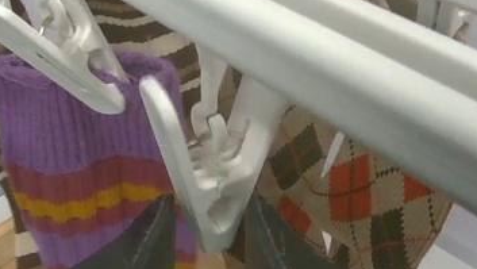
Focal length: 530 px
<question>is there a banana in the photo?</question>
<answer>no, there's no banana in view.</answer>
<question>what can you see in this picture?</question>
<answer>a dark gripper is reaching toward a white plastic clip, with a purple striped knit item and some argyle-patterned fabric hanging behind it.</answer>
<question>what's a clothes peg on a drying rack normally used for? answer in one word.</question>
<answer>hanging</answer>
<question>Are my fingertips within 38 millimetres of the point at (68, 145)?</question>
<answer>No</answer>
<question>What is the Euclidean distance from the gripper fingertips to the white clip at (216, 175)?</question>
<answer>25 millimetres</answer>
